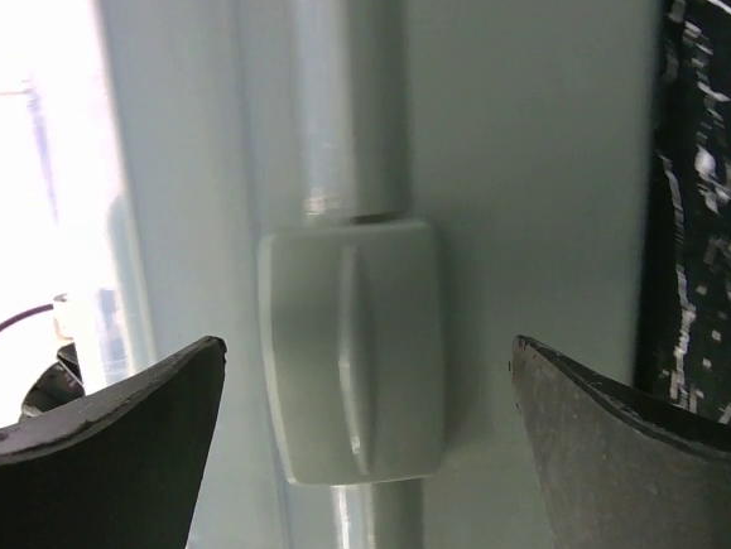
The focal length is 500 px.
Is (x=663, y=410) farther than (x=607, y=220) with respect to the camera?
No

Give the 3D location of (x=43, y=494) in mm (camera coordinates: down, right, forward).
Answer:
(30, -44, 67)

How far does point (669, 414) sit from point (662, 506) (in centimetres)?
2.0

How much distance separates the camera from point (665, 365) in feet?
0.573

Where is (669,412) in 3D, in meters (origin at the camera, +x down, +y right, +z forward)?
(0.025, 0.054, 0.086)

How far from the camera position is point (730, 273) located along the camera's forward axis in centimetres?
14.1

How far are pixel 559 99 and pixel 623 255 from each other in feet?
0.207

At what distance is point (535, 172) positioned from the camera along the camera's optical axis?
17.2 centimetres

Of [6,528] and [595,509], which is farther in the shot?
[595,509]

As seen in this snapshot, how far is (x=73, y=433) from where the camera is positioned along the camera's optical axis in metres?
0.078

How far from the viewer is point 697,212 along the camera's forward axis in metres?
0.154

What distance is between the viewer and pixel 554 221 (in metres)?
0.177

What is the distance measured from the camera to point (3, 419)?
872 millimetres

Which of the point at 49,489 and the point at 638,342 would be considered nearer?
the point at 49,489

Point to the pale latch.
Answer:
(359, 348)

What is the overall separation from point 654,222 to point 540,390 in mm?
97

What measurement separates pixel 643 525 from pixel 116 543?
0.089 meters

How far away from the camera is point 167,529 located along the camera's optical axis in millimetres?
106
